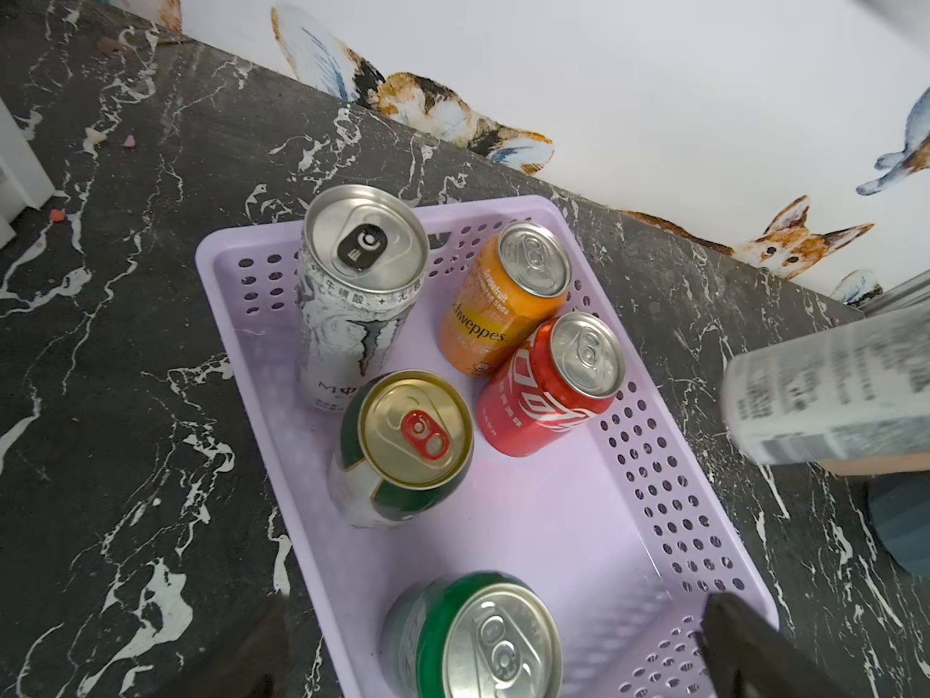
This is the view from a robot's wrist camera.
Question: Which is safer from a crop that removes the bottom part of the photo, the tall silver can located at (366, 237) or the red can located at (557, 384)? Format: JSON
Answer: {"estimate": "the tall silver can"}

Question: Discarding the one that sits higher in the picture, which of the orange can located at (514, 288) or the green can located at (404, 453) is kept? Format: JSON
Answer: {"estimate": "the green can"}

